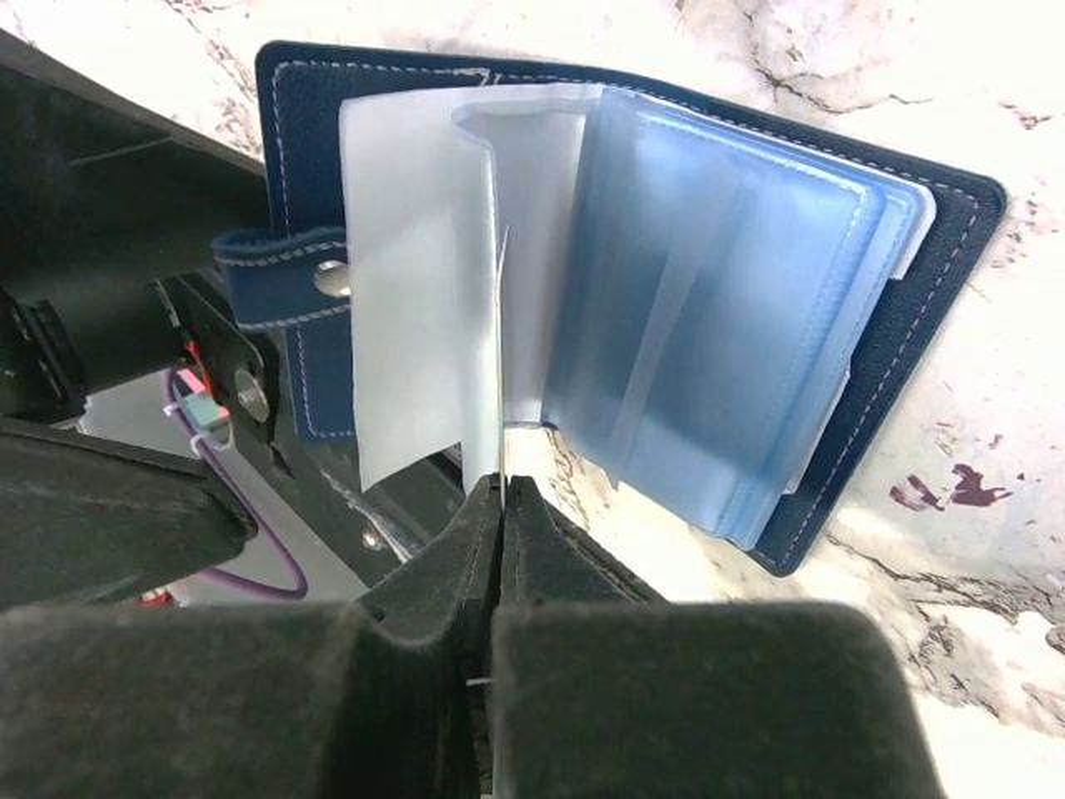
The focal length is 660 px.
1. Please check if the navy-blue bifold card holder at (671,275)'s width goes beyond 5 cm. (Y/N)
Y
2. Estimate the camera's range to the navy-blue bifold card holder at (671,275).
14.5 cm
